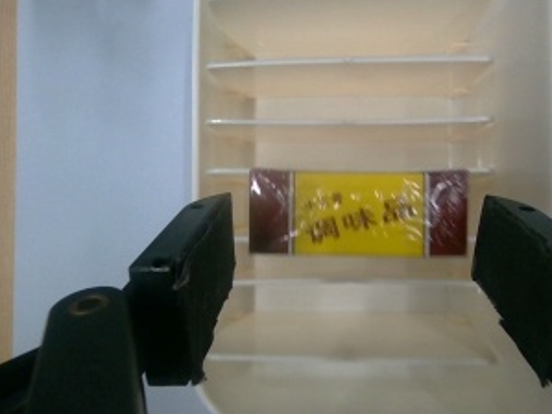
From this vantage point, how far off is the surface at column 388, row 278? 222 mm
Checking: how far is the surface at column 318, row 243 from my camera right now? 106 mm
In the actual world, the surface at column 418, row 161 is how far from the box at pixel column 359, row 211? 136 mm
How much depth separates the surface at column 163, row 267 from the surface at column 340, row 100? 161 mm
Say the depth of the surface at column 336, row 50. 216 mm
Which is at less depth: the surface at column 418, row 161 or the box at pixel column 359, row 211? The box at pixel column 359, row 211
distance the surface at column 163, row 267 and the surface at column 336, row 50 184 mm
